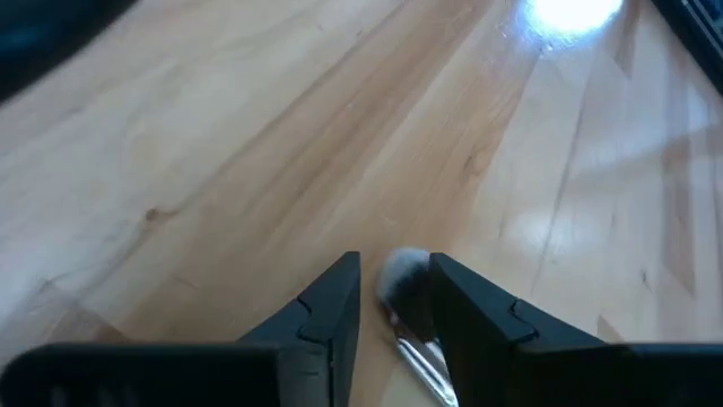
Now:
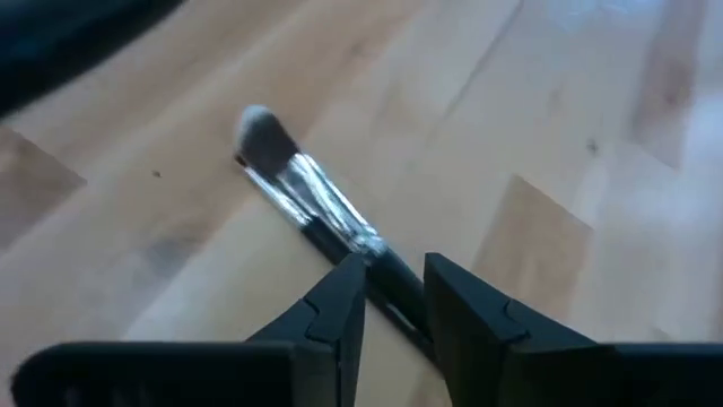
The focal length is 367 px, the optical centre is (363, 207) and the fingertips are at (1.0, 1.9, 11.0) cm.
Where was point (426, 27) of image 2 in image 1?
[519, 138]
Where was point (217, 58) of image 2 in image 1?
[342, 169]
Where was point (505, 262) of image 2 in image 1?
out of view
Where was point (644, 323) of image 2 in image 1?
out of view
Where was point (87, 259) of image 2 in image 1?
out of view
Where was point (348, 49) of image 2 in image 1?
[463, 164]
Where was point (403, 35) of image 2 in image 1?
[503, 148]
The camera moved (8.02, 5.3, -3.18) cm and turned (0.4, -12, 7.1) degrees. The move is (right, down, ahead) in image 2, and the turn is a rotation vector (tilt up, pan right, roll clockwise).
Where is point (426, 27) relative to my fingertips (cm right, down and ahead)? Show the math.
Match in image 1: (519, 138)
Lens distortion: small
With the camera's turn undone = (519, 138) rotated by (-0.4, 12, -7.1) degrees = (608, 106)
Shift in x = 608 − 426 = 182 px
Pixels from centre = 608 − 363 = 245 px
Depth = (focal length × move right − pixels from centre × move ahead) / shift = (367 × 8.02 − 245 × (-3.18)) / 182 = (2943.34 − (-779.1)) / 182 = 3722.44 / 182 = 20.5 cm
Right of the camera = (x − centre x) × depth / focal length = (426 − 363) × 20.5 / 367 = 3.5 cm
Down from the camera = (y − centre y) × depth / focal length = (27 − 207) × 20.5 / 367 = -10.1 cm
Offset = (right, down, depth) − fingertips = (3.5, -10.1, 20.5) − (1.0, 1.9, 11.0) = (2.5, -12.0, 9.5) cm
Between the fingers? no
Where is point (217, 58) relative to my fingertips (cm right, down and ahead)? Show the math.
Match in image 1: (342, 169)
Lens distortion: small
With the camera's turn undone = (342, 169) rotated by (-0.4, 12, -7.1) degrees = (415, 169)
Shift in x = 415 − 217 = 198 px
Pixels from centre = 415 − 363 = 52 px
Depth = (focal length × move right − pixels from centre × move ahead) / shift = (367 × 8.02 − 52 × (-3.18)) / 198 = (2943.34 − (-165.36)) / 198 = 3108.7 / 198 = 15.7 cm
Right of the camera = (x − centre x) × depth / focal length = (217 − 363) × 15.7 / 367 = -6.2 cm
Down from the camera = (y − centre y) × depth / focal length = (58 − 207) × 15.7 / 367 = -6.4 cm
Offset = (right, down, depth) − fingertips = (-6.2, -6.4, 15.7) − (1.0, 1.9, 11.0) = (-7.2, -8.3, 4.7) cm
Between the fingers? no
